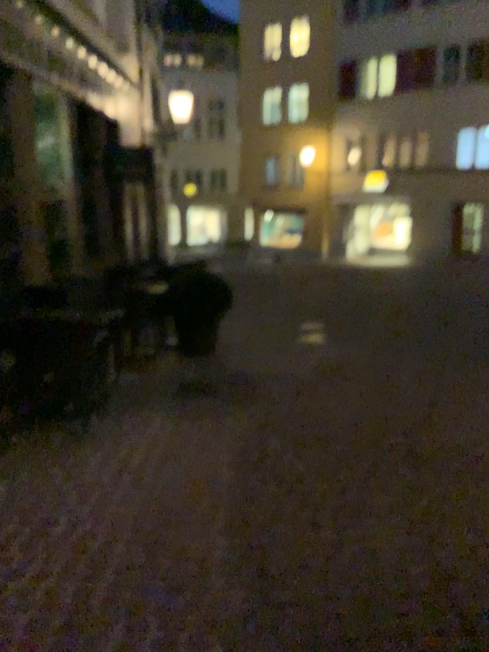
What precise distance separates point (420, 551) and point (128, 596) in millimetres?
1127

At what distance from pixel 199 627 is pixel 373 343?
329 cm

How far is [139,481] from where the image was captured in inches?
129

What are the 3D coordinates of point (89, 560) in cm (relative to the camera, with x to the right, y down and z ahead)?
(-62, 94, 247)

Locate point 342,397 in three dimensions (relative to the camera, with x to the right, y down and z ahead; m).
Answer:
(0.65, 0.47, 4.03)

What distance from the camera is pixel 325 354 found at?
4.85 meters

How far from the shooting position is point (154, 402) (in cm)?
424

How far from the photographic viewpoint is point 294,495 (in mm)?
2984

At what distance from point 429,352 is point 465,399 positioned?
3.18ft

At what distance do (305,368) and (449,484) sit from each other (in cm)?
195

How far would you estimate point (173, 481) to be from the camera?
10.8 feet

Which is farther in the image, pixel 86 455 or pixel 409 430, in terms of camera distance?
pixel 86 455

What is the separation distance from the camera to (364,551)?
2.45 m

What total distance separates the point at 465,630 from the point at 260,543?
86 cm

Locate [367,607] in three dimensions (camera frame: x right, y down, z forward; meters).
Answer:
(0.42, 0.97, 2.11)

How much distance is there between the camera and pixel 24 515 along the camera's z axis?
112 inches

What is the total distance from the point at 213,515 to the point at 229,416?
3.86 ft

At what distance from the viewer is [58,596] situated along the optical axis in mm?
2219

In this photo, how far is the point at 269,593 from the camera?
7.26ft
